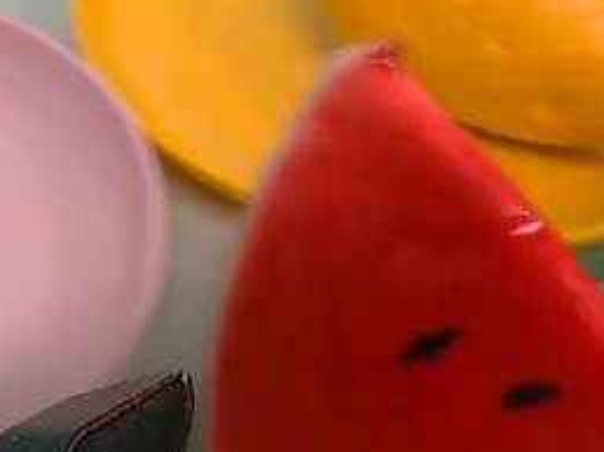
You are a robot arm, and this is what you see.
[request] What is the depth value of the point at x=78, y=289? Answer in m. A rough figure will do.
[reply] 0.20
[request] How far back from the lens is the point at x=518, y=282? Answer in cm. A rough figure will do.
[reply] 11
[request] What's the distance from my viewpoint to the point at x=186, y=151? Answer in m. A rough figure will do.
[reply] 0.22
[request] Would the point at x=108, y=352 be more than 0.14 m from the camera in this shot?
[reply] Yep
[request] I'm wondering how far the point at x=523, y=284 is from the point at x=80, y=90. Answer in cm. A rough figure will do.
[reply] 14
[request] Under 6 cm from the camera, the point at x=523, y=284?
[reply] Nope
